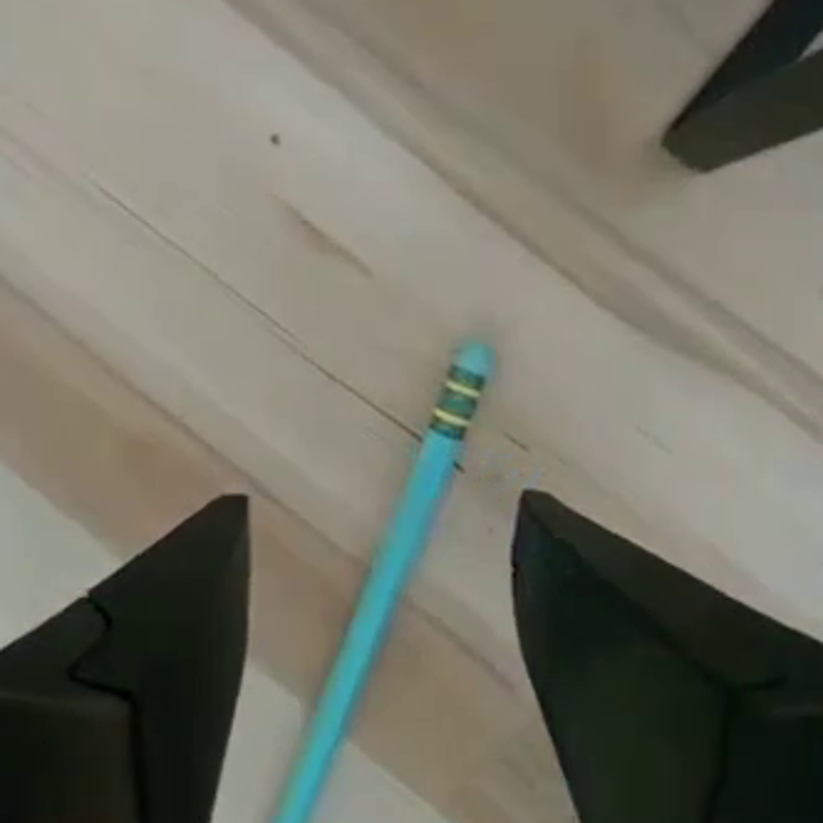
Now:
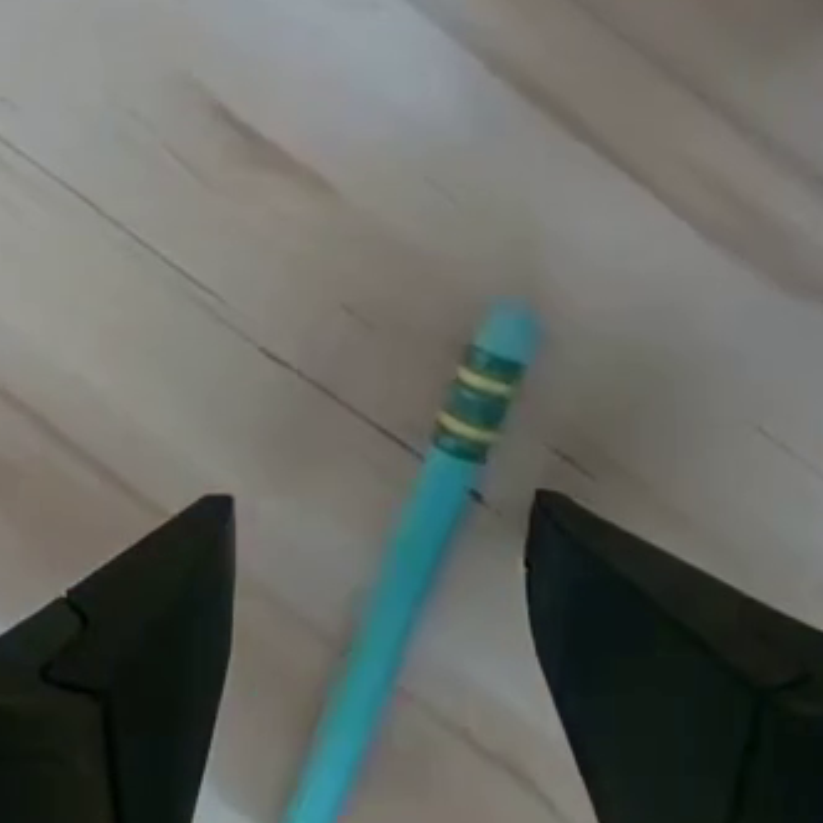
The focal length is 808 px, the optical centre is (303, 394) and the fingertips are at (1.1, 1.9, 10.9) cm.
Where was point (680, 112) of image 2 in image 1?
[577, 229]
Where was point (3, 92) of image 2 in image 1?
[157, 202]
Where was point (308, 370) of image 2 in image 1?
[347, 381]
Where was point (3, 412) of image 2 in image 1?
[138, 405]
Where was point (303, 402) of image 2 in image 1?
[343, 402]
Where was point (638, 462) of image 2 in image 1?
[559, 442]
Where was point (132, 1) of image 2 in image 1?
[244, 150]
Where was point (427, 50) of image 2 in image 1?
[424, 184]
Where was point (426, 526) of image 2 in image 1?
[423, 488]
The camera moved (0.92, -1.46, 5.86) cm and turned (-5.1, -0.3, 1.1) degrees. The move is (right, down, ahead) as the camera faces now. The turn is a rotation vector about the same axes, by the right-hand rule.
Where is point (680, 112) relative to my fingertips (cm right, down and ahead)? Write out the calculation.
In image 1: (577, 229)
Lens distortion: small
With the camera's turn undone = (577, 229) rotated by (5.1, 0.3, -1.1) degrees = (584, 147)
Shift in x = 584 − 680 = -96 px
Pixels from centre = 584 − 303 = 281 px
Depth = (focal length × move right − pixels from centre × move ahead) ÷ shift = (808 × 0.92 − 281 × 5.86) ÷ (-96) = (743.36 − 1646.66) ÷ (-96) = -903.3 ÷ (-96) = 9.4 cm
Right of the camera = (x − centre x) × depth ÷ focal length = (680 − 303) × 9.4 ÷ 808 = 4.4 cm
Down from the camera = (y − centre y) × depth ÷ focal length = (112 − 394) × 9.4 ÷ 808 = -3.3 cm
Offset = (right, down, depth) − fingertips = (4.4, -3.3, 9.4) − (1.1, 1.9, 10.9) = (3.3, -5.2, -1.5) cm
Between the fingers? no
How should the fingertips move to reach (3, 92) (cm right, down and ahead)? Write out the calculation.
In image 1: (157, 202)
Lens distortion: small
With the camera's turn undone = (157, 202) rotated by (5.1, 0.3, -1.1) degrees = (153, 127)
Shift in x = 153 − 3 = 150 px
Pixels from centre = 153 − 303 = -150 px
Depth = (focal length × move right − pixels from centre × move ahead) ÷ shift = (808 × 0.92 − (-150) × 5.86) ÷ 150 = (743.36 − (-879)) ÷ 150 = 1622.36 ÷ 150 = 10.8 cm
Right of the camera = (x − centre x) × depth ÷ focal length = (3 − 303) × 10.8 ÷ 808 = -4.0 cm
Down from the camera = (y − centre y) × depth ÷ focal length = (92 − 394) × 10.8 ÷ 808 = -4.0 cm
Offset = (right, down, depth) − fingertips = (-4.0, -4.0, 10.8) − (1.1, 1.9, 10.9) = (-5.1, -5.9, -0.1) cm
Between the fingers? no
